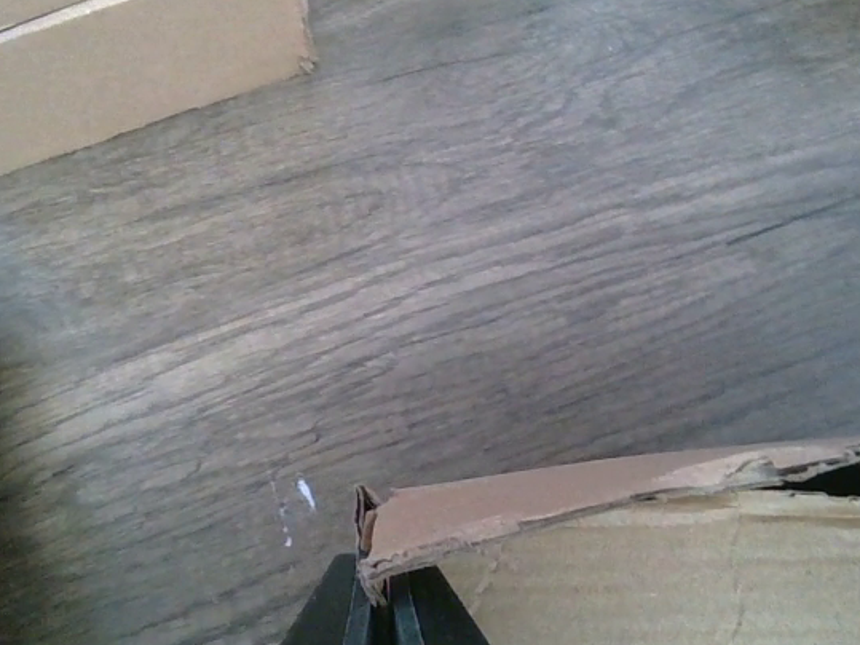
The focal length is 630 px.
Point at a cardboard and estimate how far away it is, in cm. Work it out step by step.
Location: (173, 43)
Endpoints: (70, 8), (112, 134)
Apparent size = sqrt((112 - 70)**2 + (134 - 8)**2) = 133 px
Actual size ~ 6.1 cm
Distance from the camera = focal length * actual size / apparent size = 630 * 6.1 / 133 = 28.9 cm
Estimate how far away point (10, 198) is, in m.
0.295
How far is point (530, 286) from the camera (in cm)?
24.7
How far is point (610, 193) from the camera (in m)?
0.261
